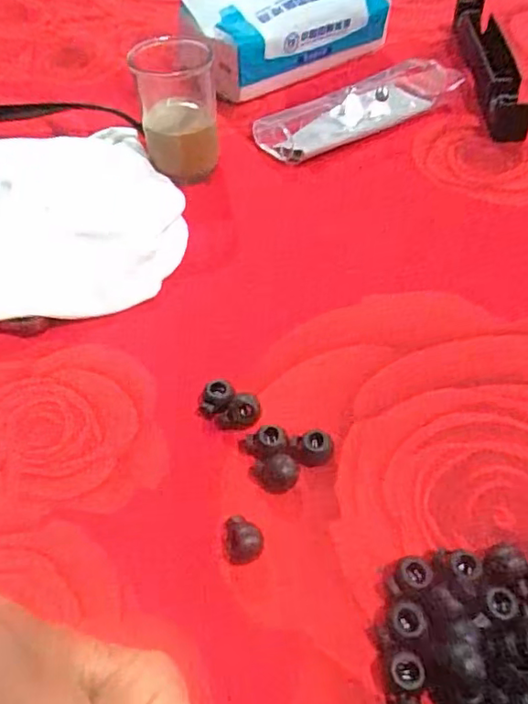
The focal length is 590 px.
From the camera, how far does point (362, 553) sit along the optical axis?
24.7 cm

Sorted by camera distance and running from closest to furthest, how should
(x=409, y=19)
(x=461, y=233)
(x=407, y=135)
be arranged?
(x=461, y=233), (x=407, y=135), (x=409, y=19)

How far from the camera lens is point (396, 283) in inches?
13.27

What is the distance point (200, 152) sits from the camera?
387 mm

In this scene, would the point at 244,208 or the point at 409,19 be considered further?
the point at 409,19

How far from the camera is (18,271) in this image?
1.055ft

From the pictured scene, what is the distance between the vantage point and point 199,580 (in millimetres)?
242

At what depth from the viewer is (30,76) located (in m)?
0.511

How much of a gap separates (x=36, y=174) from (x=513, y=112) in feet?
1.070

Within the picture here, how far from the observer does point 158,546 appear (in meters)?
0.251

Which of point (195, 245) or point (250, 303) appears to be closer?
point (250, 303)

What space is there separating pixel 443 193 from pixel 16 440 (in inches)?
11.60

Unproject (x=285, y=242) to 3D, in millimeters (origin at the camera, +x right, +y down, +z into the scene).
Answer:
(13, -68, 364)

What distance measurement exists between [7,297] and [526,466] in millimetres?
271

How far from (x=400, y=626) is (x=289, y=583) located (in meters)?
0.045

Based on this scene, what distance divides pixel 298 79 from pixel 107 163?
0.629 ft

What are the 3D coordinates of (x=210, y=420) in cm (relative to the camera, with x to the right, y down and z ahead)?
(-2.6, 3.3, 28.8)

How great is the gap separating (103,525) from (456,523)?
151 mm

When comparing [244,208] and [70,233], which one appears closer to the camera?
[70,233]

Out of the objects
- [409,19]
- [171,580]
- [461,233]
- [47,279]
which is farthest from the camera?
[409,19]

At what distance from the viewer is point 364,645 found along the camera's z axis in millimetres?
225

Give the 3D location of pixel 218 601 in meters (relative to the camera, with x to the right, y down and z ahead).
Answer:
(-0.018, 0.099, 0.237)

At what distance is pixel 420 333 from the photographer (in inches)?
12.36
